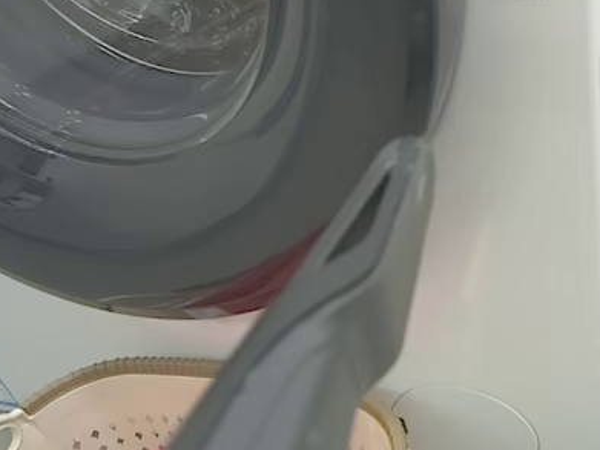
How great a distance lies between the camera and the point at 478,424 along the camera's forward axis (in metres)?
0.501

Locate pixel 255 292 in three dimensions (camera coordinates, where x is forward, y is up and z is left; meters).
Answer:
(0.442, -0.035, 0.021)

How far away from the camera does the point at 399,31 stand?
29.3cm

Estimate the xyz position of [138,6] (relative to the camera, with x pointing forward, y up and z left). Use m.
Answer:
(0.465, 0.125, 0.091)

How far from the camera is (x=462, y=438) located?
20.40 inches

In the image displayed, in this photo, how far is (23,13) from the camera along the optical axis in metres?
0.510

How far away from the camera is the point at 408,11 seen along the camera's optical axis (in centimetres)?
28.6

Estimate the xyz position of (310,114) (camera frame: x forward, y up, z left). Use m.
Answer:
(0.353, 0.049, -0.004)

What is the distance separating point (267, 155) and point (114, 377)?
24.8cm

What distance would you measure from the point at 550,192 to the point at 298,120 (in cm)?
12.5

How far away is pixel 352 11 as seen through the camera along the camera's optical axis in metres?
0.303

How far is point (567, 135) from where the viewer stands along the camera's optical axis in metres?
0.335

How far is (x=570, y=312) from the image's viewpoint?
0.406 metres

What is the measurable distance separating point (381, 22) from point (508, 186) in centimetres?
11.9

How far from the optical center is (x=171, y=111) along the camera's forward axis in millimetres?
462

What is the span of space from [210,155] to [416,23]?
0.536ft
